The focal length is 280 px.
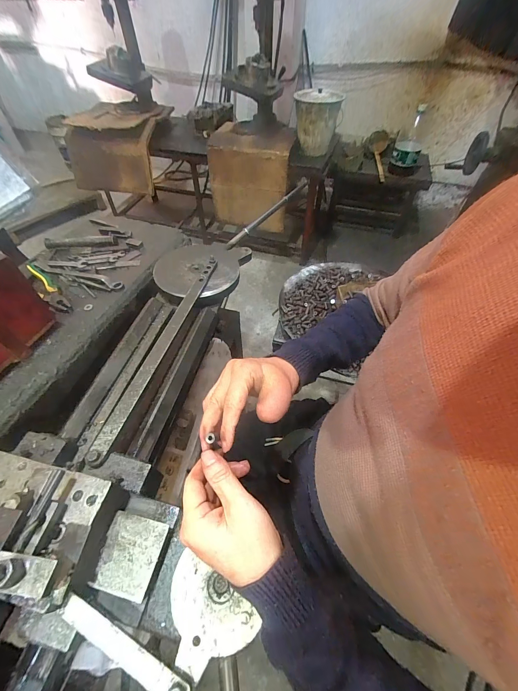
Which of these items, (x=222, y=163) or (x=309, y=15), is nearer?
(x=222, y=163)

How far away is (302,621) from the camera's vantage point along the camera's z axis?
193 mm

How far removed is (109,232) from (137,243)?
10.0 centimetres

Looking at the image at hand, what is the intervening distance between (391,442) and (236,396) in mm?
144

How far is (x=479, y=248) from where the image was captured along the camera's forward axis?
225 millimetres

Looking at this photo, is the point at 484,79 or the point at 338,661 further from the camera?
the point at 484,79

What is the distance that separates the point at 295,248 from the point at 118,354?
5.903 feet

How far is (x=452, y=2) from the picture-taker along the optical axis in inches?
62.90

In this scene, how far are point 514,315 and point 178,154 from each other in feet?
6.362

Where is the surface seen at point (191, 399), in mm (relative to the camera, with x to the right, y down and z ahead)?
(-141, 114, 587)

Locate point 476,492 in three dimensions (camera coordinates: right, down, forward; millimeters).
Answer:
(129, 87, 166)

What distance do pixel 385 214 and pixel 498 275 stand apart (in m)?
2.415

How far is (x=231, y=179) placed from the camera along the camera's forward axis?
1.630 m

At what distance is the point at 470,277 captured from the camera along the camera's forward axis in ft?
0.713

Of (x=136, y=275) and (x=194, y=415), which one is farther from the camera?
(x=136, y=275)

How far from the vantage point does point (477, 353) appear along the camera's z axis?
0.602ft

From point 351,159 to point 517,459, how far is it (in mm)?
2464

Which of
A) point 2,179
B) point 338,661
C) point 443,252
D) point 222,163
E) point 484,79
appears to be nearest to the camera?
point 338,661

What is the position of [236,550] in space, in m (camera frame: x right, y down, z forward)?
(-0.017, 0.150, 0.206)

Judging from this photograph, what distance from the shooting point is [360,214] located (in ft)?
7.296

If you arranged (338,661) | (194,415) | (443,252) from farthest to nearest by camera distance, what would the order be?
(194,415)
(443,252)
(338,661)

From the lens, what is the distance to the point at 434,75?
1825 mm

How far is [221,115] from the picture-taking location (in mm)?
1931
